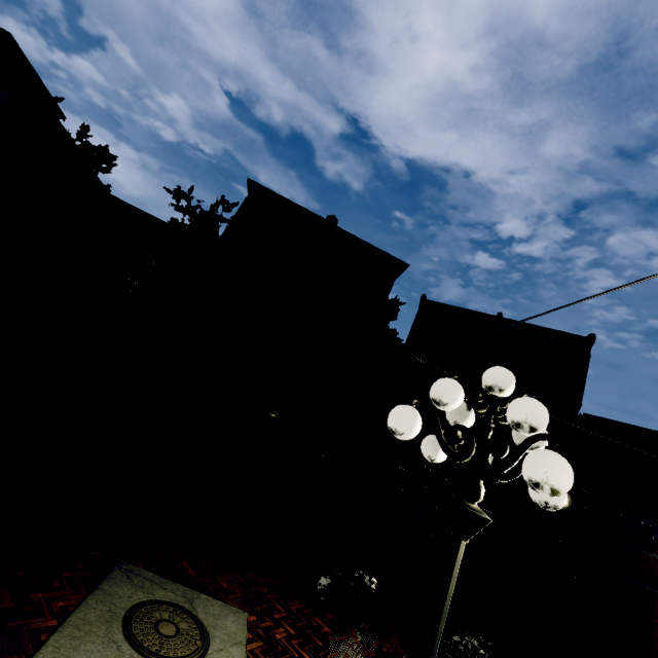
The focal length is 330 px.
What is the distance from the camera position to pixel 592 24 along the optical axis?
7294cm

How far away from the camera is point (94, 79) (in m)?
78.9

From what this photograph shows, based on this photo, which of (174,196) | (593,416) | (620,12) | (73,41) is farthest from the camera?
(73,41)

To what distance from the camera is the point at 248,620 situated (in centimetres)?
487

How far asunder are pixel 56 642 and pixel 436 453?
408 cm

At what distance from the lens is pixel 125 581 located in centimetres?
445

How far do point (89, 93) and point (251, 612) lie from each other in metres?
111

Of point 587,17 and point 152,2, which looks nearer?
point 587,17

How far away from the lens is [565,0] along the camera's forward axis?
73375mm

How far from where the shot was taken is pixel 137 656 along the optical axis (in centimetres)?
343

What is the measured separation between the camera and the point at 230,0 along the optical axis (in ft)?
262

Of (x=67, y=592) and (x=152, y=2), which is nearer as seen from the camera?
(x=67, y=592)

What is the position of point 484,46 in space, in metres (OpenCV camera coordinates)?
(37.82, -68.52, 79.88)

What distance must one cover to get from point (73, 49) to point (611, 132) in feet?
413

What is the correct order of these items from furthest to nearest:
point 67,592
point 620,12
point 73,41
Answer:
1. point 73,41
2. point 620,12
3. point 67,592

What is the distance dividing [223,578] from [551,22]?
114763mm

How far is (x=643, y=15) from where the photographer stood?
6969cm

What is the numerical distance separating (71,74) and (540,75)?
364 ft

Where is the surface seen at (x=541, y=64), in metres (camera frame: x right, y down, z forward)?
(50.33, -62.77, 78.00)

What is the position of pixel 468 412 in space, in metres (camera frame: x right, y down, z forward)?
(1.20, 0.72, 2.83)

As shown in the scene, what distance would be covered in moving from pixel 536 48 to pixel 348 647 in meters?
112

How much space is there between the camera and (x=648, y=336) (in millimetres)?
74062

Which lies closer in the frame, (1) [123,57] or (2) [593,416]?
(2) [593,416]
